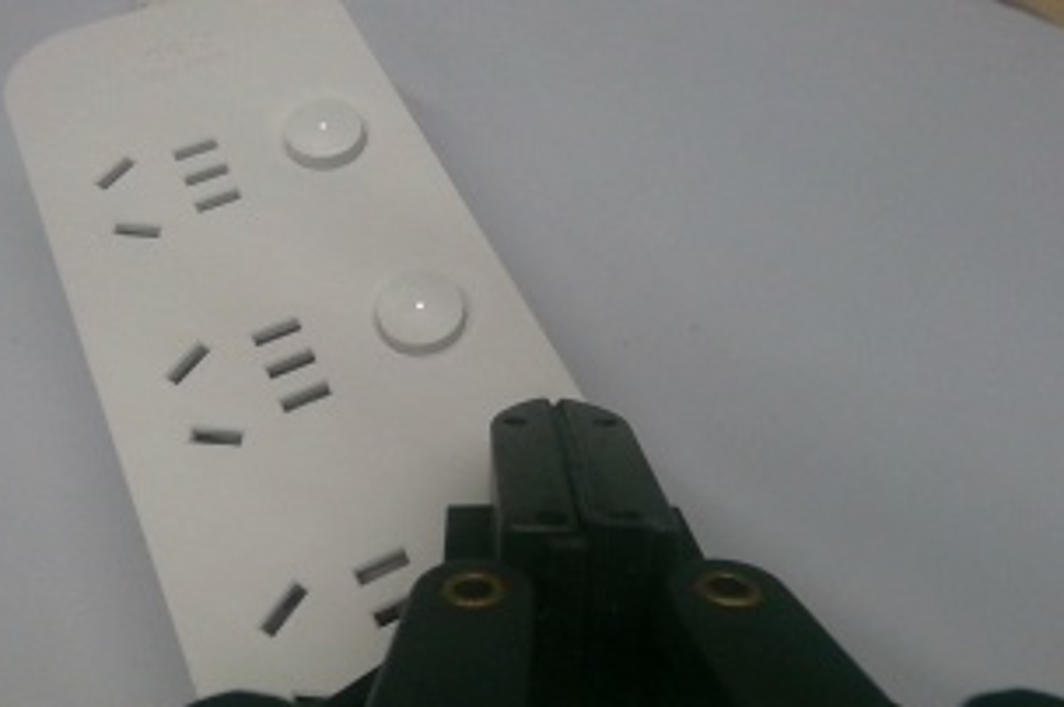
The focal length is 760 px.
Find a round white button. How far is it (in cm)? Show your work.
Location: (327, 127)
Opposite edges: (285, 134), (365, 134)
Size in the image = 365 − 285 = 80 px
True size ≈ 1.5 cm
Depth = focal length × true size ÷ size in the image = 760 × 1.5 ÷ 80 = 14.2 cm
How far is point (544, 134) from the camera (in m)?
0.185
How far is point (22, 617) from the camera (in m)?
0.130
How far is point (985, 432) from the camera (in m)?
0.154
